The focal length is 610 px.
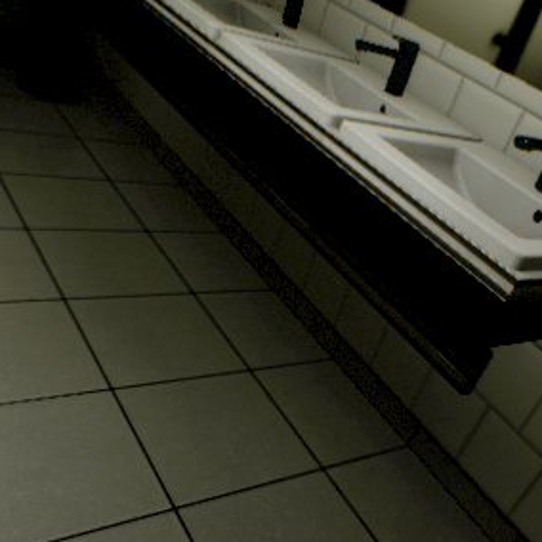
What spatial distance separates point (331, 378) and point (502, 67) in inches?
46.1

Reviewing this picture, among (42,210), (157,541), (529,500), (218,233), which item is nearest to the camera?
(157,541)

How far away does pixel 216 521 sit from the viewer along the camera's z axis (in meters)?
1.58

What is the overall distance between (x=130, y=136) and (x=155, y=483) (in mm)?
2655

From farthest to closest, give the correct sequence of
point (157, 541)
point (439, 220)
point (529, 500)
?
1. point (529, 500)
2. point (157, 541)
3. point (439, 220)

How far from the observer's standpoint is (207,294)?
2586 millimetres

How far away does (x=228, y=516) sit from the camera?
1600mm

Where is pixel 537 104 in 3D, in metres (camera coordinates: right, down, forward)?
(0.72, -0.43, 1.68)

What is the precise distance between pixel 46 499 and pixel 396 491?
3.36ft

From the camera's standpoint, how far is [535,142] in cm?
139

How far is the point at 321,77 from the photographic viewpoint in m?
2.08

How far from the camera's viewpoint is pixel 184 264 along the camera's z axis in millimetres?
2756

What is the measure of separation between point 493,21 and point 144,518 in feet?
5.42

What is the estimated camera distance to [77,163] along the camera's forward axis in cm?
335

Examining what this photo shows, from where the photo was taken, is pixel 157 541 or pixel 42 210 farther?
pixel 42 210

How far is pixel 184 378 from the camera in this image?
2073 mm

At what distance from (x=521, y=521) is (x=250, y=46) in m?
1.59

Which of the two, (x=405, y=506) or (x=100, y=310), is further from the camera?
(x=100, y=310)

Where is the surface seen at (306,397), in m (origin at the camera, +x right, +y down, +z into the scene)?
(0.13, 0.46, 2.15)

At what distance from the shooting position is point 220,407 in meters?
1.99

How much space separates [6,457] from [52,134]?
7.64 feet

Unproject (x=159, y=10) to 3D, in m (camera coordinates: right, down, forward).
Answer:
(-0.35, -0.81, 2.25)
